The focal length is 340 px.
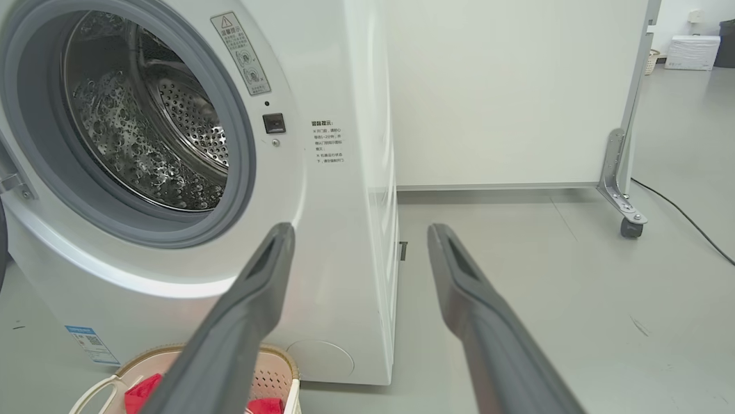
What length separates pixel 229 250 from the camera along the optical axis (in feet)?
1.460

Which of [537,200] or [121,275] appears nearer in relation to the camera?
[121,275]

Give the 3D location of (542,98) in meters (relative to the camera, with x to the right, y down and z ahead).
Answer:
(0.421, -0.261, 0.859)

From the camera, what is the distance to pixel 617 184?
3.095 ft

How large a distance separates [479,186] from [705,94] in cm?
176.1

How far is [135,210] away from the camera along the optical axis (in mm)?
474

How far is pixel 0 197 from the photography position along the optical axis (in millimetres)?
408

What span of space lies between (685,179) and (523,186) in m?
0.555

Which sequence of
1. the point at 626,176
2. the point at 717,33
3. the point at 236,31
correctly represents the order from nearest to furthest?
the point at 236,31 < the point at 626,176 < the point at 717,33

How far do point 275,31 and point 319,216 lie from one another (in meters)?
0.185

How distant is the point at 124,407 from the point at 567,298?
2.643 feet

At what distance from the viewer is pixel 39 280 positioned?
1.628 feet

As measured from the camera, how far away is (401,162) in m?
0.992

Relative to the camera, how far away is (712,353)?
565mm

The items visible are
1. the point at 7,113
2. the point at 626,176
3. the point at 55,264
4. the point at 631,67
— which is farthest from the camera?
the point at 626,176

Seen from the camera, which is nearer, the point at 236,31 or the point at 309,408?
the point at 236,31

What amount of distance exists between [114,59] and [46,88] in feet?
0.783

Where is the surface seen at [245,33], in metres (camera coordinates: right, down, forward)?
(-0.113, -0.160, 0.318)

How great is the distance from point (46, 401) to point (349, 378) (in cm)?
57.8

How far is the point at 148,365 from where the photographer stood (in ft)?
1.564

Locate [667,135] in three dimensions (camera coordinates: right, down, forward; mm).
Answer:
(1200, -286, 1413)

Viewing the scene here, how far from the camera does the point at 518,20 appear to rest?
781 millimetres

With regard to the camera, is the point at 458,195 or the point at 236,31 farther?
the point at 458,195
